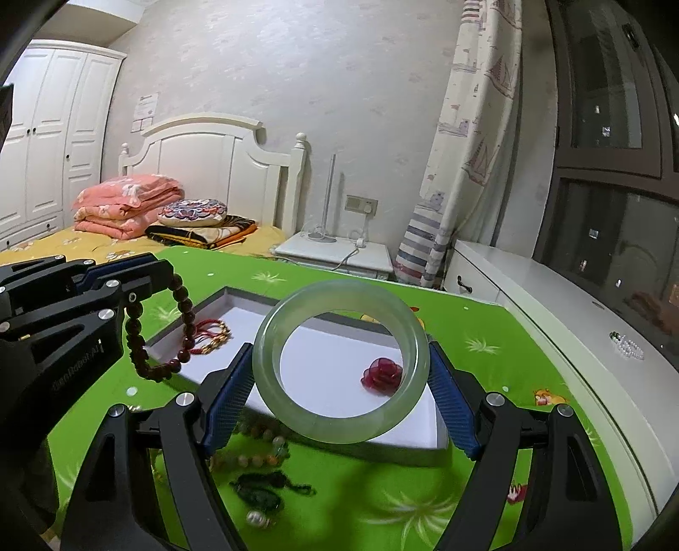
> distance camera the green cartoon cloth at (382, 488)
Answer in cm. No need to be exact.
15
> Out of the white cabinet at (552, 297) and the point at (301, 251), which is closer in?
white cabinet at (552, 297)
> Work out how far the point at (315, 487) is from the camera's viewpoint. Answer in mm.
150
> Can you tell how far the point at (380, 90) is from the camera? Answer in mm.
1151
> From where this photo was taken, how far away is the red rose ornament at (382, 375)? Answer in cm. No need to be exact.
25
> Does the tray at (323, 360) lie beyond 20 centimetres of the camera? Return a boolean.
true
